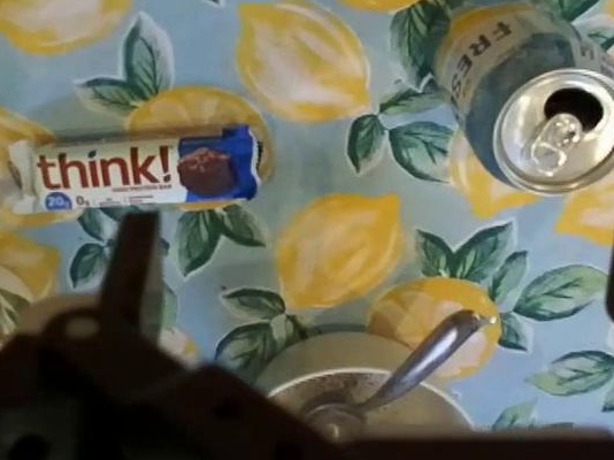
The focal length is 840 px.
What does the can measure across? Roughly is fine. 62 millimetres
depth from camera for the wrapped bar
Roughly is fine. 452 millimetres
